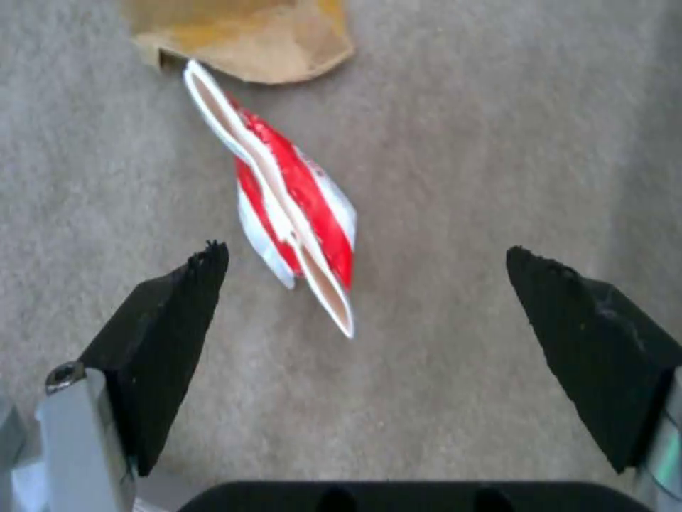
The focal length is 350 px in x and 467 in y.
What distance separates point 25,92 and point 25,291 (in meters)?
0.134

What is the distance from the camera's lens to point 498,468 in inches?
12.09

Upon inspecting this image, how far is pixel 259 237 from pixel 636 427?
10.20 inches

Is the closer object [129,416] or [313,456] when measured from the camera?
[129,416]

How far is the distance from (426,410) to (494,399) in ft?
0.200

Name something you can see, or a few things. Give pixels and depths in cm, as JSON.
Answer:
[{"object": "carton", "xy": [295, 212], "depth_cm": 22.1}]

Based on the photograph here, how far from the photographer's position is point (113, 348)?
7.6 centimetres

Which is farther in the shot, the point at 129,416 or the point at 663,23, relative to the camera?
the point at 663,23

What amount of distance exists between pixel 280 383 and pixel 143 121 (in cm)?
21.4

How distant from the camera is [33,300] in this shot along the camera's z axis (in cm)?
30.9

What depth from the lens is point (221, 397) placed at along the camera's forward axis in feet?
1.012

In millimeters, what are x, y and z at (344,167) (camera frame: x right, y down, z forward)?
(3, -60, 307)

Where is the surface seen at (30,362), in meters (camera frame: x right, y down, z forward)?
(-0.280, 0.070, 0.309)

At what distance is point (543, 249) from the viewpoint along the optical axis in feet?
1.003

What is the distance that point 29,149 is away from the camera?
12.14 inches

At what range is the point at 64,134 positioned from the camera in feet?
1.011

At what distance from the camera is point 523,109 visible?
305mm

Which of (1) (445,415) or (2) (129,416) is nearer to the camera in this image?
(2) (129,416)
